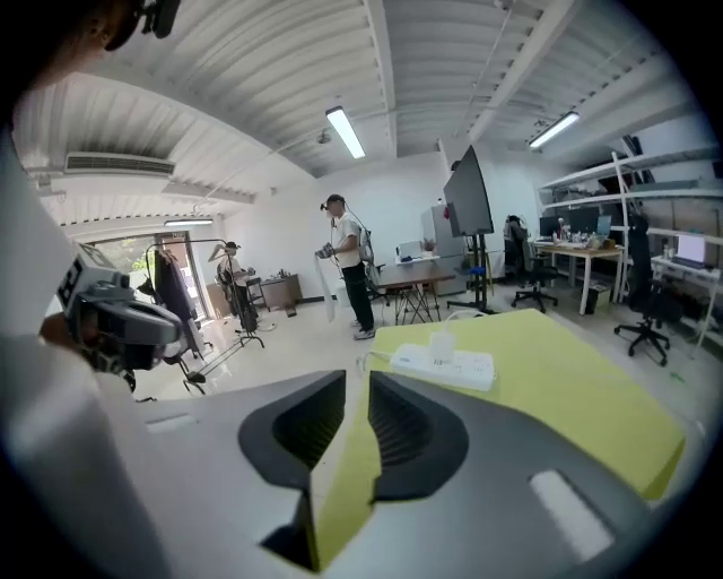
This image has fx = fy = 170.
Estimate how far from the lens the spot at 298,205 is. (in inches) 134.4 inches from the camera.
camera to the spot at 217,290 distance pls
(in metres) Around 3.796 metres.
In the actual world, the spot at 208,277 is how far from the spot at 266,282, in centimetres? Roughly 199.6 centimetres in a straight line.
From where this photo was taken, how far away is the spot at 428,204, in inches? Somewhere near 113.3 inches.
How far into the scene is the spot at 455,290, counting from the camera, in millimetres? Looks like 2696 millimetres.
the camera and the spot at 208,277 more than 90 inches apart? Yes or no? yes
